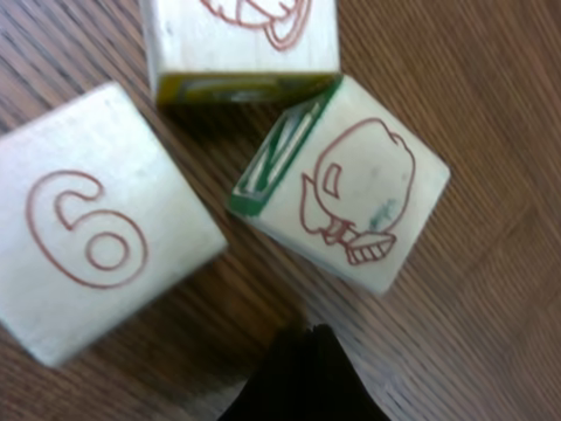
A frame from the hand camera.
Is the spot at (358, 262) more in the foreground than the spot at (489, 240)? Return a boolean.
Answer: true
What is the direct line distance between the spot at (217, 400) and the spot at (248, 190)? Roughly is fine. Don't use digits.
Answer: five centimetres
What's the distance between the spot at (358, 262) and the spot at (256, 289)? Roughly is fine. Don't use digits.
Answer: three centimetres
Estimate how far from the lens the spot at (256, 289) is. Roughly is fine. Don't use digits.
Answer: nine centimetres
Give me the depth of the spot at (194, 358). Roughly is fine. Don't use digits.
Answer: nine centimetres
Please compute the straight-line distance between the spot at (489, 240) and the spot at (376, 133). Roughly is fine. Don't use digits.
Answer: eight centimetres
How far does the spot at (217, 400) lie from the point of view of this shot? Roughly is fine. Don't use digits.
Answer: nine centimetres
